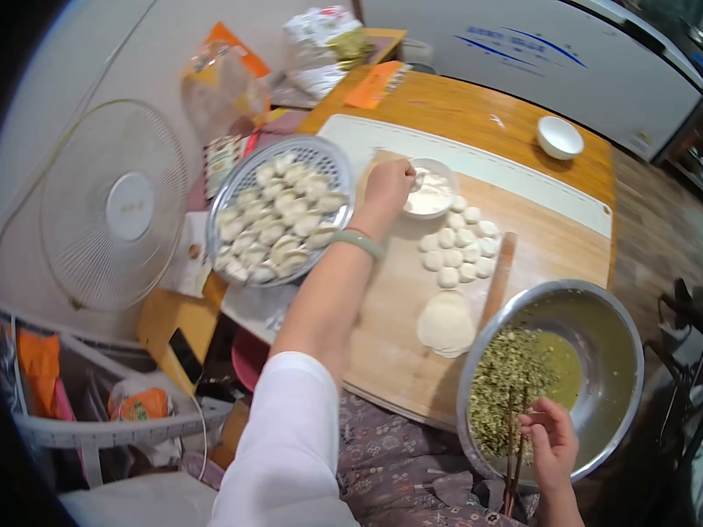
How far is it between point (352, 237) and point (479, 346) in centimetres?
22.3

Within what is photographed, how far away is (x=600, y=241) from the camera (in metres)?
0.410

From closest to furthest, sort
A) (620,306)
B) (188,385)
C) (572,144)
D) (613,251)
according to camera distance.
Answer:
(620,306)
(613,251)
(572,144)
(188,385)

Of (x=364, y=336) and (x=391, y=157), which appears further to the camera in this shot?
(x=391, y=157)

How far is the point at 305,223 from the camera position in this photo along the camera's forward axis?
1.438 feet

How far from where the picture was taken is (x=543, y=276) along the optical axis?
0.425m

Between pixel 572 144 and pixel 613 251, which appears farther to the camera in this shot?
pixel 572 144

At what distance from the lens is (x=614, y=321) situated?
0.273m

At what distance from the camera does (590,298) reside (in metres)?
0.296

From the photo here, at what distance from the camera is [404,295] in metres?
0.482

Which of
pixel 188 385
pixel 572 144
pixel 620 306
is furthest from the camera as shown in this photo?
pixel 188 385

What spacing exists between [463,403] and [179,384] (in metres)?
0.795

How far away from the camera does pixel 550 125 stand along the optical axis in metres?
0.602

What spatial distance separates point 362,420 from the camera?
16.98 inches

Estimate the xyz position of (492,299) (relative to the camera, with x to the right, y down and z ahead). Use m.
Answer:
(0.245, 0.066, 0.427)

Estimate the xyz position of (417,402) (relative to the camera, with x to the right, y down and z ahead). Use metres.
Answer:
(0.106, 0.245, 0.418)

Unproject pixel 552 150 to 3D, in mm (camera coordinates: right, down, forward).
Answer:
(463, -272, 464)

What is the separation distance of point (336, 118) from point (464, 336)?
0.641 metres

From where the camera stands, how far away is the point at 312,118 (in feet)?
2.382

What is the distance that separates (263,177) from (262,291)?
23.6 cm

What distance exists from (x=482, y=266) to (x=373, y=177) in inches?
10.17

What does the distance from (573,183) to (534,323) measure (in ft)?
1.296

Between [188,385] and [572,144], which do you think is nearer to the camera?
[572,144]
